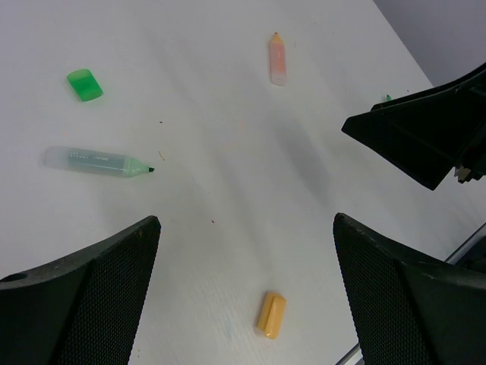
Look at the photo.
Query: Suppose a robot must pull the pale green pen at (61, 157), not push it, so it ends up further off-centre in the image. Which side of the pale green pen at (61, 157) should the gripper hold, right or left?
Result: Left
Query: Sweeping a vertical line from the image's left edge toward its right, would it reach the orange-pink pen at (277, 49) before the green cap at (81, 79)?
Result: No
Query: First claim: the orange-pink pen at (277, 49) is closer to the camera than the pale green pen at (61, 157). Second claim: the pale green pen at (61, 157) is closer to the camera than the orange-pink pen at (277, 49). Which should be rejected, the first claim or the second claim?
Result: The first claim
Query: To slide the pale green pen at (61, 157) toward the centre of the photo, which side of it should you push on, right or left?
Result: Left
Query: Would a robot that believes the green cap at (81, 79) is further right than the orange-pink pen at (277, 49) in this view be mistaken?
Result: Yes
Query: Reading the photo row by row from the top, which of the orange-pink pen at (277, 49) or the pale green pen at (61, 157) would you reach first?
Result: The orange-pink pen
